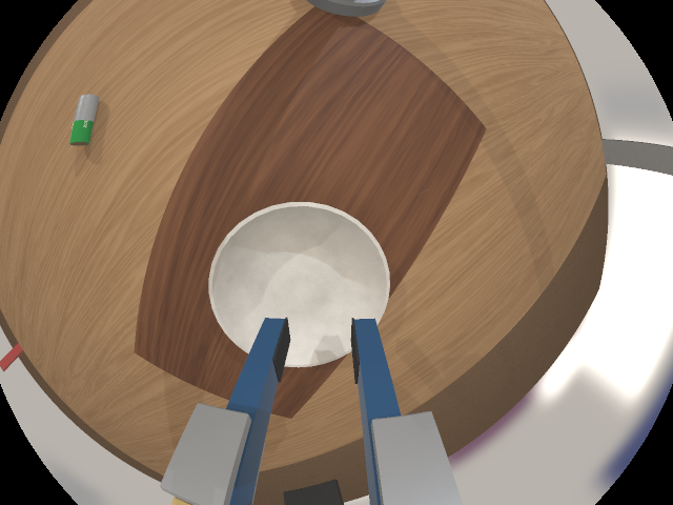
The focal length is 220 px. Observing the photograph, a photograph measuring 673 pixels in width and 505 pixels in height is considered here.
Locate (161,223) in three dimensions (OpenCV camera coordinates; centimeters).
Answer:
(-15.4, -2.6, 15.5)

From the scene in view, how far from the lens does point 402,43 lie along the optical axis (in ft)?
0.49

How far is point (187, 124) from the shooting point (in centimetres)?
13.8

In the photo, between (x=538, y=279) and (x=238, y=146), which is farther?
(x=538, y=279)

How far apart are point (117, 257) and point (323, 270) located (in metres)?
0.21

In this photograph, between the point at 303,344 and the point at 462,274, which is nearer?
the point at 303,344

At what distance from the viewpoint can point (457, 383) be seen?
147.2 centimetres

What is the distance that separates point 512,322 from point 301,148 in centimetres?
42.2

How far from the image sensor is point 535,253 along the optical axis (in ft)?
0.88

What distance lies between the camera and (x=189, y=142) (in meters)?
0.14

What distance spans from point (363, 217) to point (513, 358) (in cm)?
261.5

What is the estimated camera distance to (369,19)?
0.447ft

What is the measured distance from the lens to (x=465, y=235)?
8.75 inches

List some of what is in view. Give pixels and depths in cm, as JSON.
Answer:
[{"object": "bowl", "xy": [299, 279], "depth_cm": 19.2}]

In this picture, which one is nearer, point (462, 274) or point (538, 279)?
point (462, 274)

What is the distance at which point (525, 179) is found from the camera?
224 mm

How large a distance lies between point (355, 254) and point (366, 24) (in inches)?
9.05

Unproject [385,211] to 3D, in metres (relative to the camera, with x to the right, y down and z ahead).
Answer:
(0.044, -0.036, 0.195)
